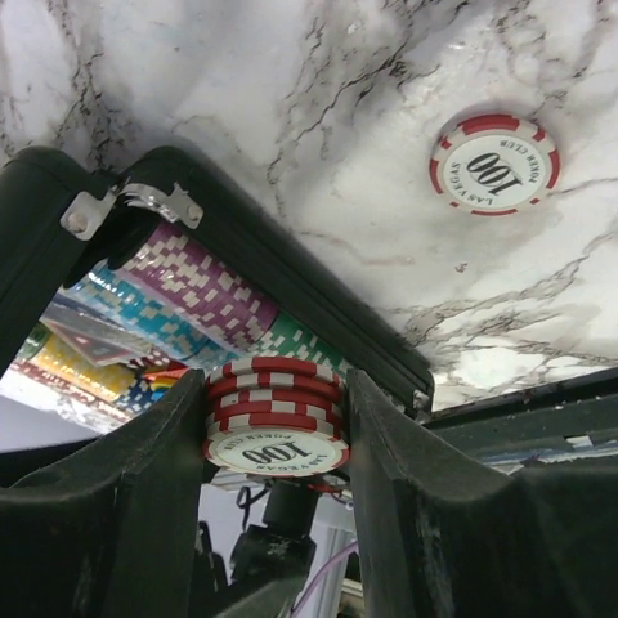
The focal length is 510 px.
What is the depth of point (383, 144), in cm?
17.5
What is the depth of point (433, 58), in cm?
14.4
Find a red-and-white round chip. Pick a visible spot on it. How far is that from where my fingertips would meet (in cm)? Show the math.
Where the fingertips would meet: pixel (280, 378), depth ≈ 14.9 cm
Red-and-white round chip: pixel (496, 164), depth ≈ 16.2 cm
Forward = object depth - fingertip depth = 16.2 - 14.9 = 1.3 cm
Right of the fingertips ≈ 6.9 cm
Down from the fingertips ≈ -6.7 cm
Straight-line distance = √(forward² + right² + down²) = √(1.3² + 6.9² + (-6.7)²) = 9.7 cm
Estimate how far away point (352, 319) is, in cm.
24.9
